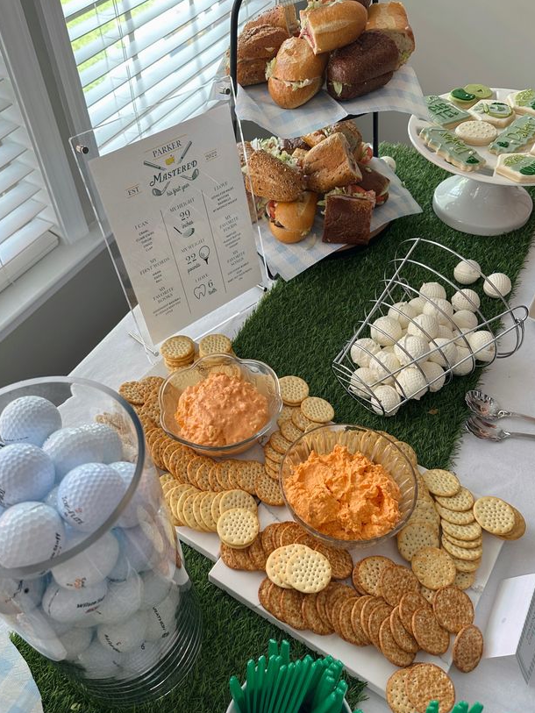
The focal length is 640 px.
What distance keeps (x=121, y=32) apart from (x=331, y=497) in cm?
128

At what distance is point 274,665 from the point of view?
1.96ft

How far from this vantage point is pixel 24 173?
55.3 inches

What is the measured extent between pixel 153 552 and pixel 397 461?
0.41 metres

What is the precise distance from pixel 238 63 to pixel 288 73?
0.35ft

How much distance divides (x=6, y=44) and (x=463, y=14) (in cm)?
173

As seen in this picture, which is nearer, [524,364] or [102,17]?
[524,364]

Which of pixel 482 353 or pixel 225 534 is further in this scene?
pixel 482 353

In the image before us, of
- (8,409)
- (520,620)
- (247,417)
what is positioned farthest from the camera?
(247,417)

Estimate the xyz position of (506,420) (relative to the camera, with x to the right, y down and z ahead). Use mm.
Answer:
(393, 105, 1063)

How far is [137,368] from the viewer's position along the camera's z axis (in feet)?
3.89

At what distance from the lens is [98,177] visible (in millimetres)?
974

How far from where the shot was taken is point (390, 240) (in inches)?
54.9

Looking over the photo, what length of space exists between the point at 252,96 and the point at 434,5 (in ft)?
4.92

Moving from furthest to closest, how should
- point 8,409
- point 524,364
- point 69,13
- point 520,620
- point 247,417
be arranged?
1. point 69,13
2. point 524,364
3. point 247,417
4. point 520,620
5. point 8,409

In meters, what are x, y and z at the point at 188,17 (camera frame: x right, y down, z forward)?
(-0.22, -0.94, 1.79)

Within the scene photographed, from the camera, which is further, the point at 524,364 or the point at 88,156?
the point at 524,364

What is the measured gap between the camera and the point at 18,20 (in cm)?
123

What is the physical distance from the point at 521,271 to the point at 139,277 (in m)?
0.78

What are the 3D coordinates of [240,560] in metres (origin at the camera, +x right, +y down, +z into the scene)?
(-0.04, 0.27, 0.85)

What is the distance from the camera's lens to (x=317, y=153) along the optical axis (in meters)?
1.27

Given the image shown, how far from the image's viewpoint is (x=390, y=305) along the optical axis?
1.19 m

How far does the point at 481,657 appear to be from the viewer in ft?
2.57
